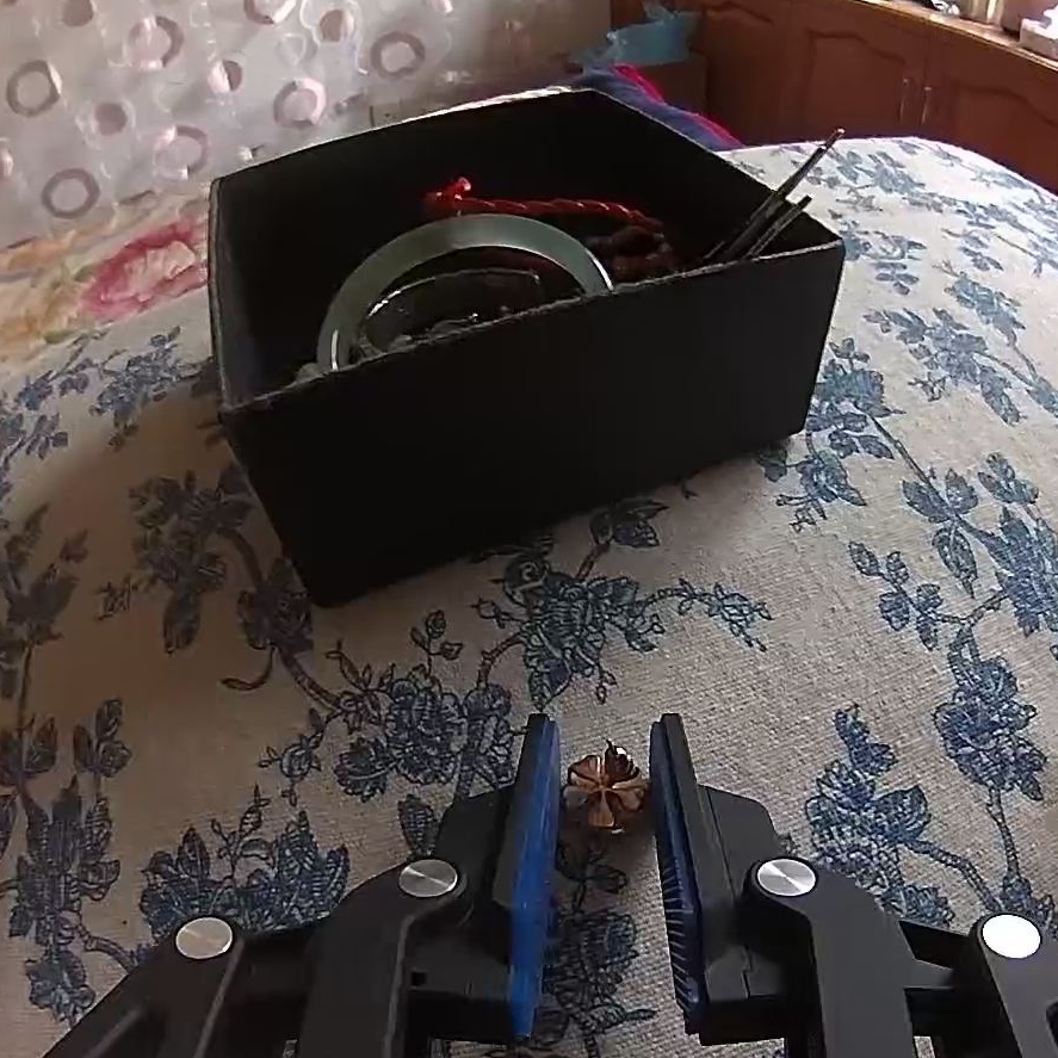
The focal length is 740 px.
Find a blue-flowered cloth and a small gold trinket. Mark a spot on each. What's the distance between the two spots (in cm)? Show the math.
Blue-flowered cloth: pixel (41, 710), depth ≈ 13.0 cm
Small gold trinket: pixel (604, 785), depth ≈ 12.3 cm
Difference in the image plane ≈ 13.0 cm
Depth difference = 13.0 − 12.3 = 0.7 cm
Distance = √(difference in the image plane² + depth difference²) = √(13.0² + 0.7²) = 13.0 cm
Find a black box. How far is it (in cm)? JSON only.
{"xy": [418, 457], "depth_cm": 13.0}
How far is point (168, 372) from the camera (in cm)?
20.6
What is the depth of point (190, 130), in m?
1.418
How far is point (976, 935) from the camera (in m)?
0.065
